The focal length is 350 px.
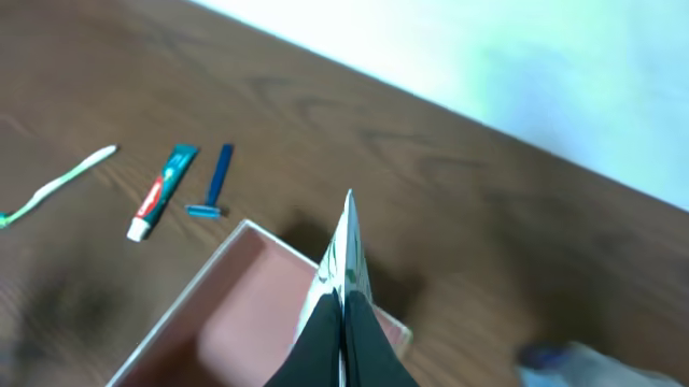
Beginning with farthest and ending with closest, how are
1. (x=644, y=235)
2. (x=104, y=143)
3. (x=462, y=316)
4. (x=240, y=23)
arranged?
(x=240, y=23)
(x=104, y=143)
(x=644, y=235)
(x=462, y=316)

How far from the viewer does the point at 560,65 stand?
14.56 inches

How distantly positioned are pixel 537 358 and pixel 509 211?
17.2cm

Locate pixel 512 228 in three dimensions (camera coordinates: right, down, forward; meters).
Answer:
(0.216, 0.046, 0.438)

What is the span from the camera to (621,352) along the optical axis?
376 millimetres

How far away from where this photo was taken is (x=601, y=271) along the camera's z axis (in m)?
0.413

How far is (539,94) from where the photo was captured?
0.411 metres

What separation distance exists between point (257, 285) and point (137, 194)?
21.6 cm

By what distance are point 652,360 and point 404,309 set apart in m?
0.267

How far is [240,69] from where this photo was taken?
22.11 inches

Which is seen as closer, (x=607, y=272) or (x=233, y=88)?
(x=607, y=272)

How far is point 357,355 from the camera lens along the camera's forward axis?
0.201 feet

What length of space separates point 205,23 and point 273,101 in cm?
22.4

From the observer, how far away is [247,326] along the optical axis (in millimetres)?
396

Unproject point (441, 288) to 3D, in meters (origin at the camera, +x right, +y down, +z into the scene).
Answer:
(0.118, 0.114, 0.410)

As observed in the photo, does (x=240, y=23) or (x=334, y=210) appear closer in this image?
(x=334, y=210)

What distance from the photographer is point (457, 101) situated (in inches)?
19.55

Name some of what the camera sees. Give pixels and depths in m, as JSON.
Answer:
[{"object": "tube", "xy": [347, 242], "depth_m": 0.099}]
